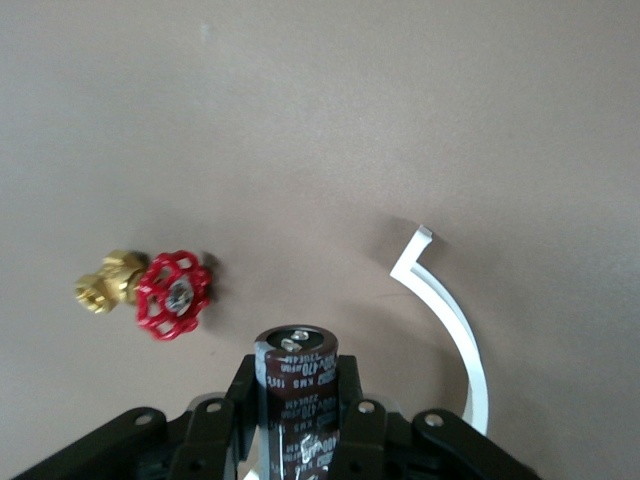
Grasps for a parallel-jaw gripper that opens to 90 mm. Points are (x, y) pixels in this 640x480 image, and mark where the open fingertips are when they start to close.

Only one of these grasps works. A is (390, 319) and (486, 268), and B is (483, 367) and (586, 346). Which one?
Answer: A

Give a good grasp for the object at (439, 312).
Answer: [[423, 328], [485, 309]]

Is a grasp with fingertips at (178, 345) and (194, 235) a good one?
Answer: Yes

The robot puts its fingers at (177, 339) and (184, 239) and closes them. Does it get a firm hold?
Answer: Yes

